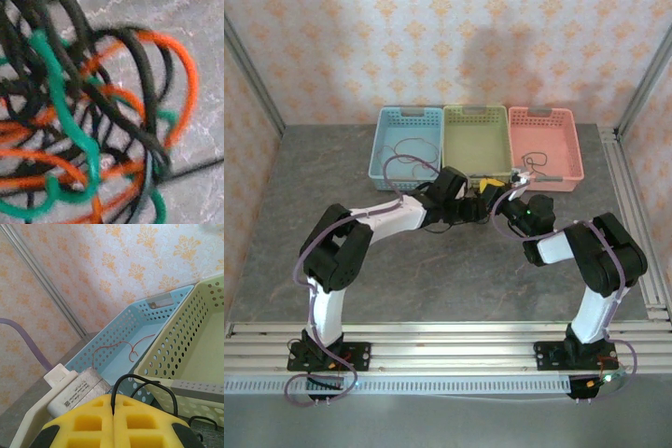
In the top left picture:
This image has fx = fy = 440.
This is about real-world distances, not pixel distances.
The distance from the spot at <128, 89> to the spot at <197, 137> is 5.6cm.
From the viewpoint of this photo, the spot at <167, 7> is 22.9cm away.
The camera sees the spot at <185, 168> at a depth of 23.0cm.
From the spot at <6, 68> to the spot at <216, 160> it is 13.7cm.
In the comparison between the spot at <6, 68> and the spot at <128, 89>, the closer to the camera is the spot at <6, 68>.
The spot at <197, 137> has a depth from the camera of 24.0cm.
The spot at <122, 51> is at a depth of 20.4cm.
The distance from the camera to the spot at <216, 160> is 25.0cm.
